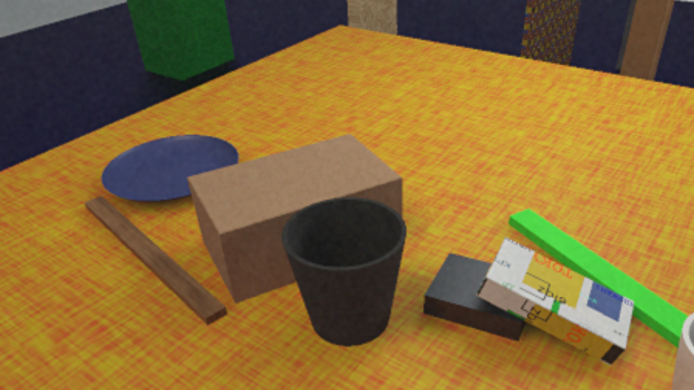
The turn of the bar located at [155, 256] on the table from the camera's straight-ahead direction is 39 degrees.
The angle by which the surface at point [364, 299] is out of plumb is 9 degrees.
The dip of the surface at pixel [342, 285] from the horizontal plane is 81 degrees.
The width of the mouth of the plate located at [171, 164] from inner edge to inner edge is 0.130 meters.
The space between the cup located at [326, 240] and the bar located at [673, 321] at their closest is 0.138 meters.
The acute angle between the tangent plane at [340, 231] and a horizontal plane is 81 degrees.
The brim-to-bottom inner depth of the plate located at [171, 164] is 0.010 meters.
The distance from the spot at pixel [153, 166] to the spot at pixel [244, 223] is 0.249 meters.
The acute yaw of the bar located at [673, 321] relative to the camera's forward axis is 26 degrees.
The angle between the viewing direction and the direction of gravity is 58 degrees.
